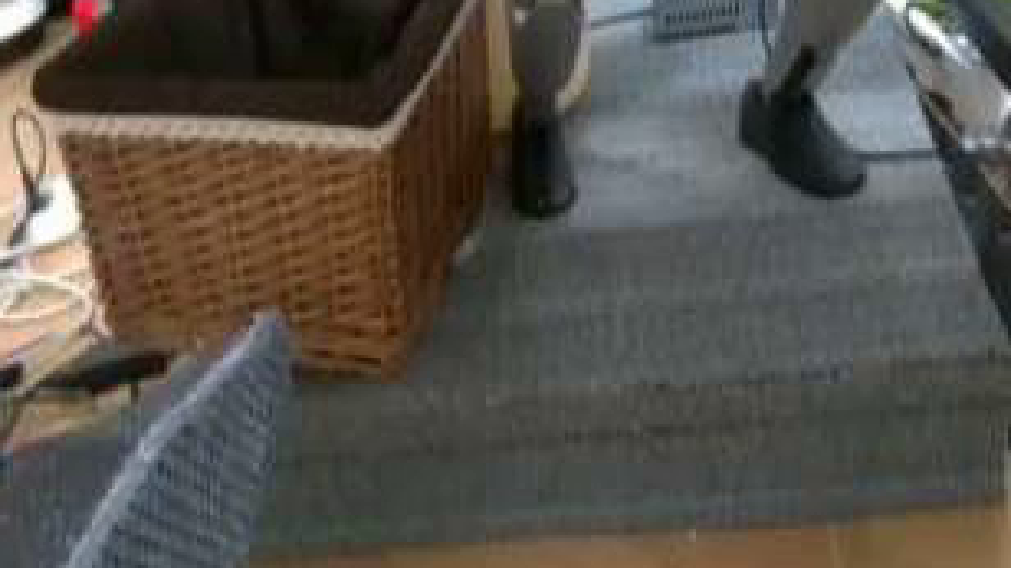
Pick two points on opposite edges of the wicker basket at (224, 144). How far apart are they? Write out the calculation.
Actual size ≈ 44.6 cm
Edges: (57, 144), (490, 144)
Apparent size = 490 - 57 = 433 px
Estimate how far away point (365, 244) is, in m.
0.93
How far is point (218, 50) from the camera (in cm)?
116.7
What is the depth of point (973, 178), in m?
1.18
